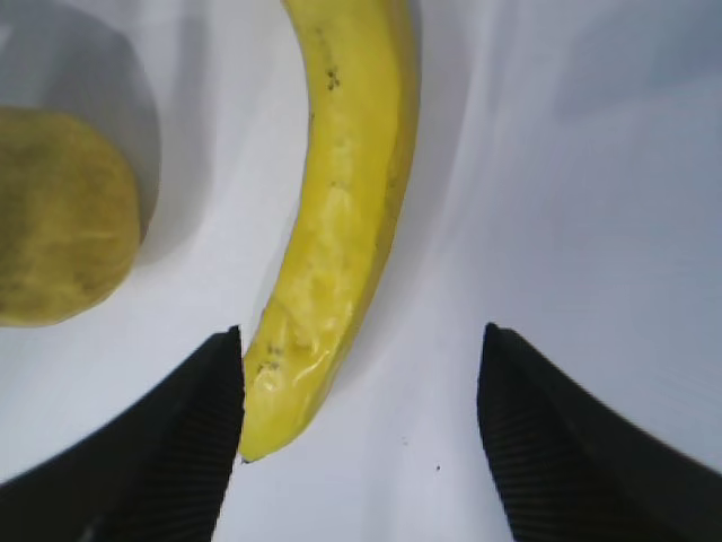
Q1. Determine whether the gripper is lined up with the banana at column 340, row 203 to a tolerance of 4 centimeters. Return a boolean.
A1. true

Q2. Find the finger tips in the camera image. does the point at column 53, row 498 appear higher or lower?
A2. lower

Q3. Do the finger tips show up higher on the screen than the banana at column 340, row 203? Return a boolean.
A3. false

